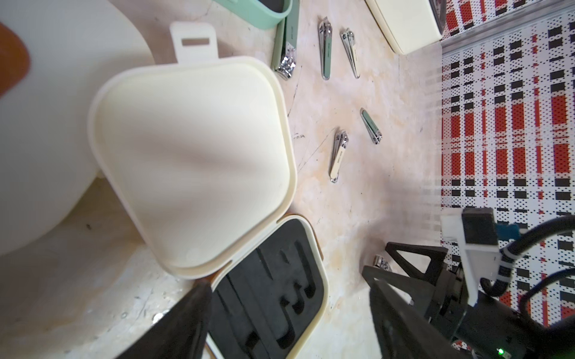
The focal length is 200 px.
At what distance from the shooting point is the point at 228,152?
0.402 ft

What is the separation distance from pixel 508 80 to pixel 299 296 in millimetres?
821

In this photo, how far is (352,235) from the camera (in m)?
0.263

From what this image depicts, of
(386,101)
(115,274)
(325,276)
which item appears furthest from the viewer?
(386,101)

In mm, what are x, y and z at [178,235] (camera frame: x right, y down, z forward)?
(-59, 29, 107)

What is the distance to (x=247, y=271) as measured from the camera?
0.143m

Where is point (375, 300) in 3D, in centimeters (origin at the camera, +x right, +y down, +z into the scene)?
(3.8, 5.1, 8.9)

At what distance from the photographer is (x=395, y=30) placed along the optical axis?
0.317 metres

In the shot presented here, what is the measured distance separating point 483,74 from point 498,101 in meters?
0.094

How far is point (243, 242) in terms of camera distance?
13.6 centimetres

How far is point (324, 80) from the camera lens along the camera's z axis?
22.6cm

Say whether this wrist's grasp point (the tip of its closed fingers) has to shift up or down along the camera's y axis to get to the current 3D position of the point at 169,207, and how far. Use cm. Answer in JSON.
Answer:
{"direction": "up", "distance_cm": 3.6}

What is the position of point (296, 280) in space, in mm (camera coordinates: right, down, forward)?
(7, 85, 177)

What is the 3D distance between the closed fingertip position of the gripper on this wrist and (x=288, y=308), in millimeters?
91

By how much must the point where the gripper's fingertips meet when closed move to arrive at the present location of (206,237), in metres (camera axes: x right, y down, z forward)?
(-0.050, -0.017, 0.025)

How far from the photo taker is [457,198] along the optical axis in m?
0.635

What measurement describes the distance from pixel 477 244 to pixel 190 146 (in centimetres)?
28.3

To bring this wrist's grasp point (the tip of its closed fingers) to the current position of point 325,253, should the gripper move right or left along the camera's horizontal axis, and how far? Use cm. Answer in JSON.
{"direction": "right", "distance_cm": 4.0}

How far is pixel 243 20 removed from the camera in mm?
155

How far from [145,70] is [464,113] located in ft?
2.787

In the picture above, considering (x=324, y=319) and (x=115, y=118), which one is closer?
(x=115, y=118)

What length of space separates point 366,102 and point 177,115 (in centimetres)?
26.6

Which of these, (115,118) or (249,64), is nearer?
(115,118)

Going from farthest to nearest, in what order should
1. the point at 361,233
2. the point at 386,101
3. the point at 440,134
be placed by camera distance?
the point at 440,134, the point at 386,101, the point at 361,233

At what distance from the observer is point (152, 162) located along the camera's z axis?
0.094 meters

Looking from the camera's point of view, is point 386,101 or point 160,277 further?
point 386,101

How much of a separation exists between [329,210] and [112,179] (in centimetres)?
19.1
